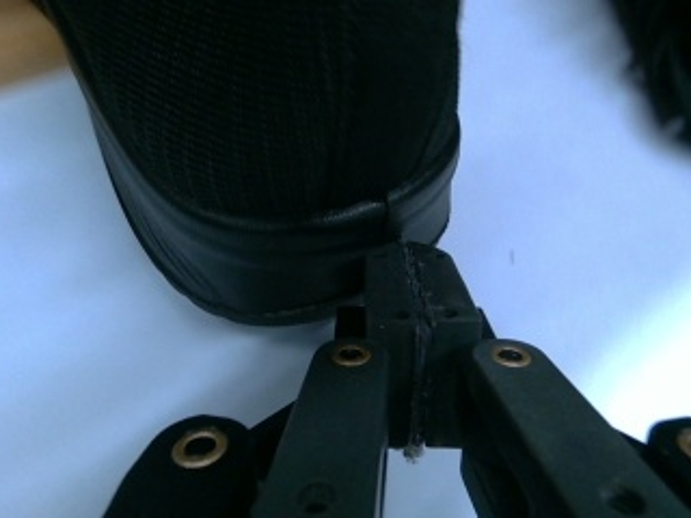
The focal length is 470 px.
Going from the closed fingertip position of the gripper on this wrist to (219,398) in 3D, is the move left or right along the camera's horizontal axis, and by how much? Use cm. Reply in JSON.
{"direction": "left", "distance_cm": 4.5}

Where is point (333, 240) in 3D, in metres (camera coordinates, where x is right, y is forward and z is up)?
(-0.002, 0.084, 0.003)

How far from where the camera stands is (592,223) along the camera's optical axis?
0.148 metres

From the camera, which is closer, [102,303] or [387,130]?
[387,130]

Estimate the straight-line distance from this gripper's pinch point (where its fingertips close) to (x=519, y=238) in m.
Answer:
0.051

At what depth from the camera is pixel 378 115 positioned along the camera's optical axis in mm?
85

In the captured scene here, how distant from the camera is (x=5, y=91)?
152mm

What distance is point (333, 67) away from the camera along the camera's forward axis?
7.6 cm

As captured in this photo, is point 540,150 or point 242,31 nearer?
point 242,31

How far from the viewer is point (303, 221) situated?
7.9 cm

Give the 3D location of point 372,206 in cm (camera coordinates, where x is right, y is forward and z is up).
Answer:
(0.5, 8.3, 0.9)

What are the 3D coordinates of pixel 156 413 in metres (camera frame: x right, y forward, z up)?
(-0.044, 0.109, -0.036)

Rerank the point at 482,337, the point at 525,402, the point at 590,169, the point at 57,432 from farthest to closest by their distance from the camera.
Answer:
1. the point at 590,169
2. the point at 57,432
3. the point at 482,337
4. the point at 525,402

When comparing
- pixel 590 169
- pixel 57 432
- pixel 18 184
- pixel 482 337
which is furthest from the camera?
pixel 590 169

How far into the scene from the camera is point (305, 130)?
0.268 ft

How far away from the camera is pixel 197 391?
0.369ft

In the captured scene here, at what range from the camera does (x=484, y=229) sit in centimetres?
14.3

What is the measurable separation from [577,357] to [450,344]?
2.68 inches

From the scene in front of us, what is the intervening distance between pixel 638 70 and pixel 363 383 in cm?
20.0

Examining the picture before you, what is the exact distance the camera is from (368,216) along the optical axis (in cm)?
8.4

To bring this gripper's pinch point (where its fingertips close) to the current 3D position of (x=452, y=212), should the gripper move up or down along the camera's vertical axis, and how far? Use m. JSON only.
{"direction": "up", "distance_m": 0.021}

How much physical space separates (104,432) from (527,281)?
0.381ft

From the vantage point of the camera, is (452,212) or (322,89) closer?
(322,89)

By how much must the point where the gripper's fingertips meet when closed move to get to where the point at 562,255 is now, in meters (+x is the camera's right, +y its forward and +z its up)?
(0.052, 0.029, 0.007)

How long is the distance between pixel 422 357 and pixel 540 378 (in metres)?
0.019

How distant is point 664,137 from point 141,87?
18.3 cm

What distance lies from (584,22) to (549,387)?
7.97 inches
